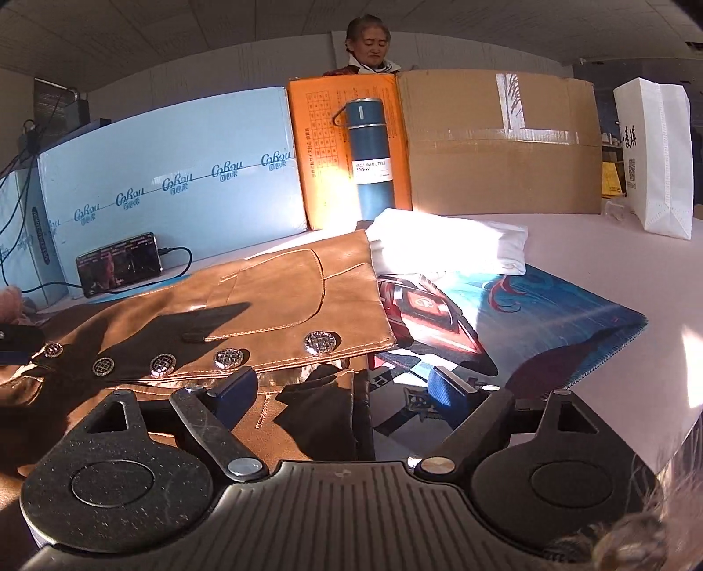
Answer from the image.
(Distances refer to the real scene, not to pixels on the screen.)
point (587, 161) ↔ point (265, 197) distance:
621 millimetres
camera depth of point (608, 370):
143 millimetres
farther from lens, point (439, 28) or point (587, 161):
point (439, 28)
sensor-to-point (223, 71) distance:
3174 millimetres
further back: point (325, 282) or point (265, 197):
point (265, 197)
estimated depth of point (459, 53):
3550 millimetres
